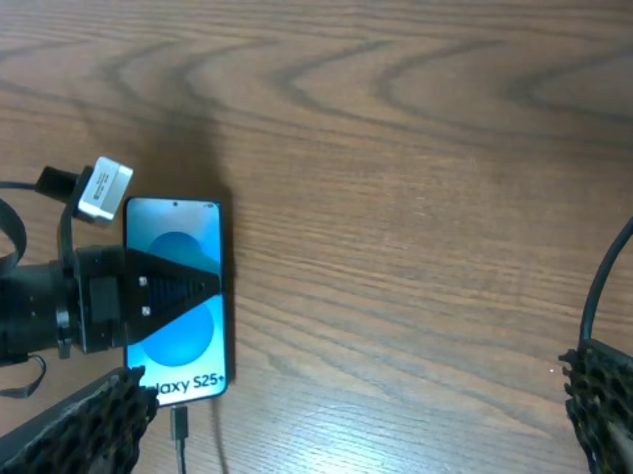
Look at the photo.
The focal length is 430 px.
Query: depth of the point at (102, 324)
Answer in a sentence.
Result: The point at (102, 324) has a depth from the camera of 27.0 centimetres.
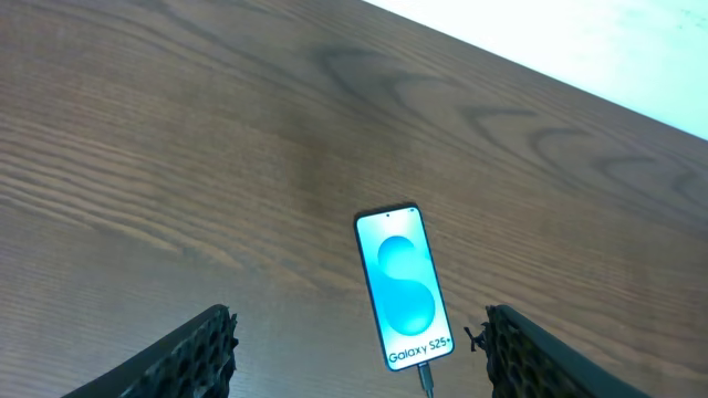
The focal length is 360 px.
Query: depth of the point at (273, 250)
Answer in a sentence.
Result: The point at (273, 250) has a depth from the camera of 35.4 centimetres.
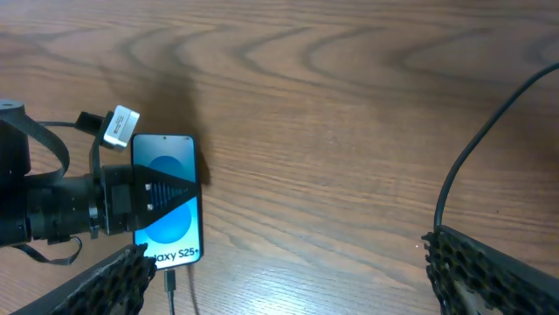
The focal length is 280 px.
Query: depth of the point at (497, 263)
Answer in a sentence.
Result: The point at (497, 263) has a depth from the camera of 7.0 centimetres.
